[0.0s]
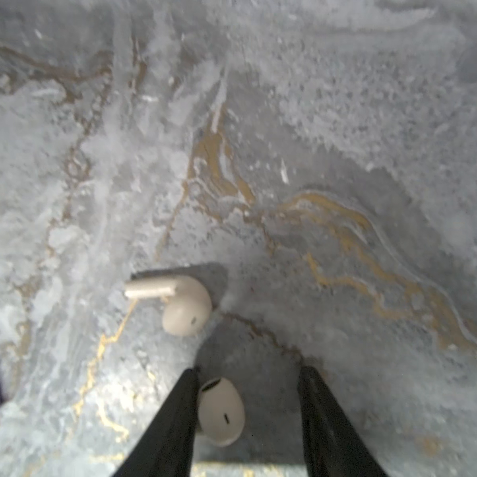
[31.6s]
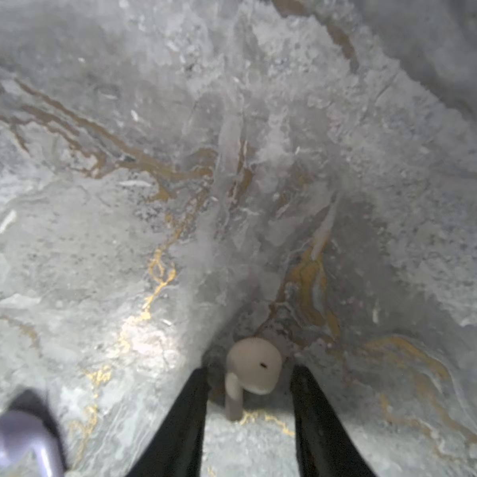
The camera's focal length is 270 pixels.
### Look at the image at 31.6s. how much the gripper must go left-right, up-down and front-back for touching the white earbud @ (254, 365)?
Right by 0.002 meters, up by 0.011 meters, back by 0.001 meters

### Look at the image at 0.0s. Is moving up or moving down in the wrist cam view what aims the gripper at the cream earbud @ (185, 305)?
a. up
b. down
a. up

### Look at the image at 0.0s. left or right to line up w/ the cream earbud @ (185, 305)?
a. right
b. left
b. left

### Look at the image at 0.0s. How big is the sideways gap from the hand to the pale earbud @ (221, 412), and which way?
Left by 0.008 meters

